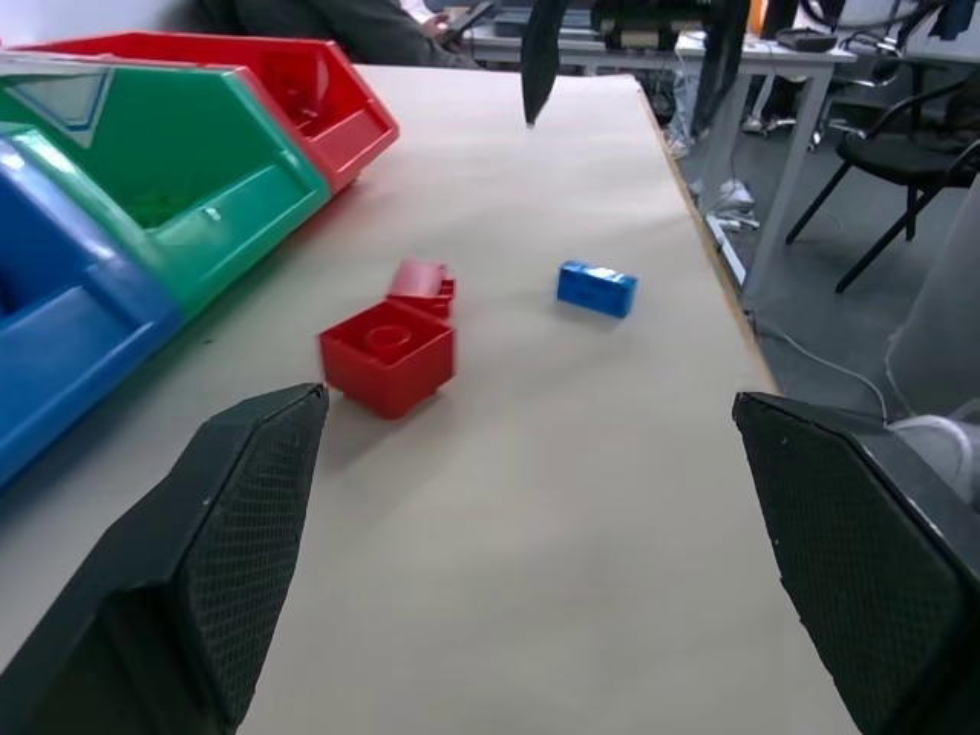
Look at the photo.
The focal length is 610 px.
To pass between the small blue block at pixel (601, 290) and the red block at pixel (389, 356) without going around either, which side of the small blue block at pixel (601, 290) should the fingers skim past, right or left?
left
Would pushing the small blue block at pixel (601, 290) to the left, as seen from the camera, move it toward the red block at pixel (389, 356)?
yes
